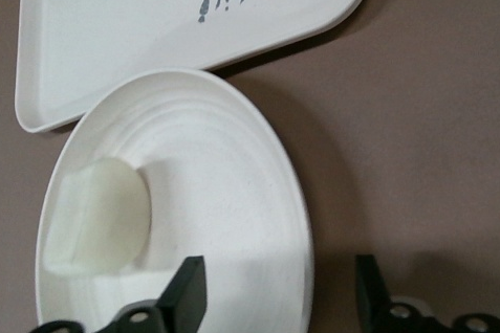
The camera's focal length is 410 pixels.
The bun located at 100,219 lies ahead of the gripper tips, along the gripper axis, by 5 cm.
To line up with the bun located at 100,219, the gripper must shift left.
